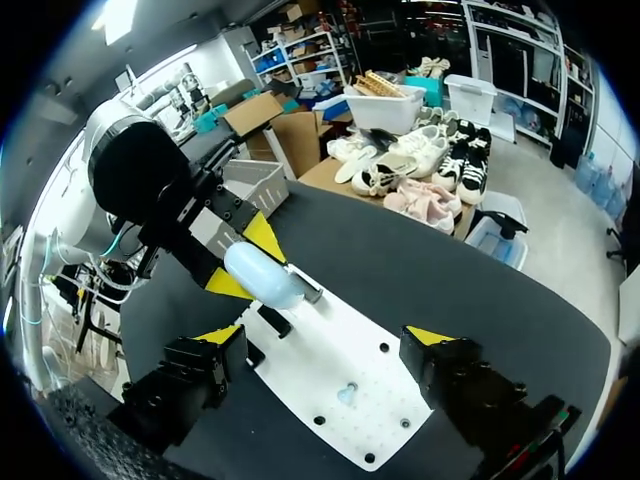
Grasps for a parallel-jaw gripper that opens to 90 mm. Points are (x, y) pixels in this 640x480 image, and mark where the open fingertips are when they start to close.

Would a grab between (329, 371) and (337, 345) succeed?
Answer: No

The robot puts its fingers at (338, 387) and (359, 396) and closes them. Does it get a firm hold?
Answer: Yes

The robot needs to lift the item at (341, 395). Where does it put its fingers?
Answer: [[334, 386], [363, 396]]

